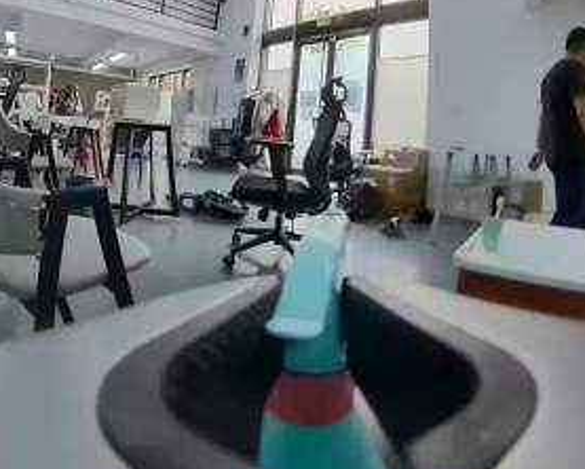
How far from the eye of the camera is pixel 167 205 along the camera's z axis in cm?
281.8

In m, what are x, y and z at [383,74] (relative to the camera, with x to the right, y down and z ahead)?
(1.299, -2.174, 3.950)

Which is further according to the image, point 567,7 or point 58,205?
point 567,7

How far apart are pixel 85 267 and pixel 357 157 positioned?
11.738 ft

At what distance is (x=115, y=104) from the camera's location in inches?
82.23

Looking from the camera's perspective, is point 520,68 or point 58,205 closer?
point 58,205

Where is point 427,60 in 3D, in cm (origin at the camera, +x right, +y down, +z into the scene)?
(166.6, -201.0, 323.0)

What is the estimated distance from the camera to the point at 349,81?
432.7 cm

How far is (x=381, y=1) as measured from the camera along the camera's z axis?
361.3cm

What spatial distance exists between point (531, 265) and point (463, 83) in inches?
123.88

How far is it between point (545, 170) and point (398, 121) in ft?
6.47

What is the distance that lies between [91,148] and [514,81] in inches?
195.75

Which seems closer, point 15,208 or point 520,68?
point 15,208

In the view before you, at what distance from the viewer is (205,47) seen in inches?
219.18

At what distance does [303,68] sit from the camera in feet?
15.81

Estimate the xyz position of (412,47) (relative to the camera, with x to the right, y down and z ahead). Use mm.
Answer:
(1643, -2402, 3545)

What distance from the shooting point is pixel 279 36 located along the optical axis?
4.95 metres

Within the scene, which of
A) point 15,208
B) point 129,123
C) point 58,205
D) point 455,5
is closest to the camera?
point 15,208

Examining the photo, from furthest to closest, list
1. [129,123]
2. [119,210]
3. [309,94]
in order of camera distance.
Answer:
[309,94] > [119,210] > [129,123]

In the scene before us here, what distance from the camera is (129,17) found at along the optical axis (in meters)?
4.33

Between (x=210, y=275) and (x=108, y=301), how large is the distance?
1.751 ft

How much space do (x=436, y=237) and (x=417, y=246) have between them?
29.2 cm

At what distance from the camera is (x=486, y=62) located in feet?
9.19
